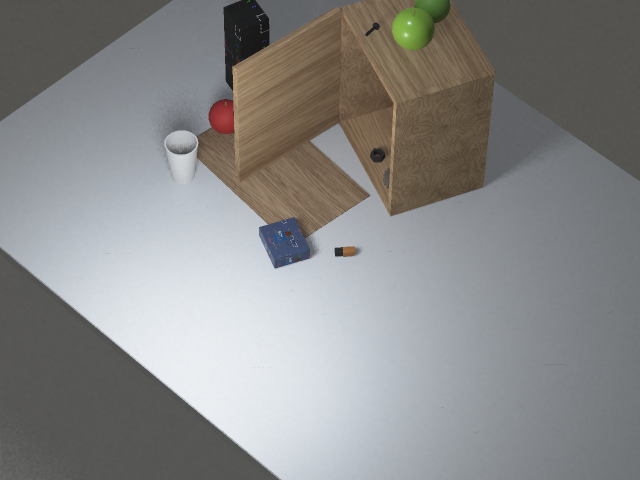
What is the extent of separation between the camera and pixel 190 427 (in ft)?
16.906

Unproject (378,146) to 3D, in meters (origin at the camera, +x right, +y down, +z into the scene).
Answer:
(0.118, -0.188, 4.617)

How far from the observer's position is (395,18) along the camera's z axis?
14.187ft

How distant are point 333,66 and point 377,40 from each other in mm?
183

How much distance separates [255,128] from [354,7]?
30.6 centimetres

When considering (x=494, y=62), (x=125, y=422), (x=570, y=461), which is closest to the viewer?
(x=570, y=461)

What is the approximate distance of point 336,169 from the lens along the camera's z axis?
4.595 m

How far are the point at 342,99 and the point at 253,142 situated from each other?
0.730ft

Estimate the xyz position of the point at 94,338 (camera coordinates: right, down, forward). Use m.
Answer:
(-0.521, 0.228, 5.305)

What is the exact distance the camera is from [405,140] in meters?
4.357

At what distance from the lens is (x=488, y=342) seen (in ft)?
14.213

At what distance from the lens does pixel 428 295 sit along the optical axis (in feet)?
14.437

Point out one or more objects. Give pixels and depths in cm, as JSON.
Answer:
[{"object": "cup", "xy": [181, 155], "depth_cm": 448.7}]

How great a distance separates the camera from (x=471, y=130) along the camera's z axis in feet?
14.483

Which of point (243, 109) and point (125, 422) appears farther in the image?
point (125, 422)

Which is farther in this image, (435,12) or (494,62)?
(494,62)

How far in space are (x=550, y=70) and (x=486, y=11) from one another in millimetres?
259

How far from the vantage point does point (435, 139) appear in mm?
4391
